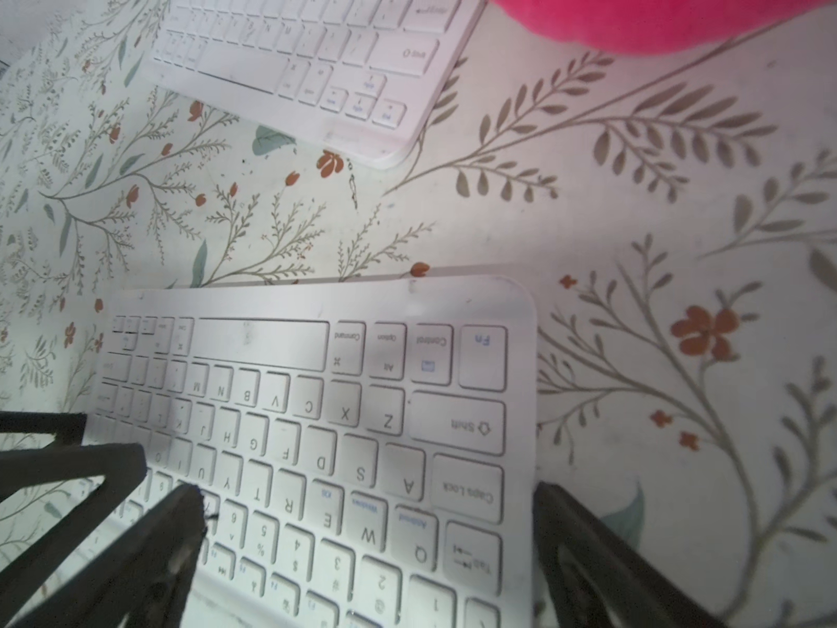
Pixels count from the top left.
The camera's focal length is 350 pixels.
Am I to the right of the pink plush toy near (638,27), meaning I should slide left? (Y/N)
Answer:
N
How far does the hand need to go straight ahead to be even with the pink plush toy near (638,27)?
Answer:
About 45 mm.
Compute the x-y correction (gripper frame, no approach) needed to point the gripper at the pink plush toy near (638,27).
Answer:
Right: 66 mm, up: 107 mm.
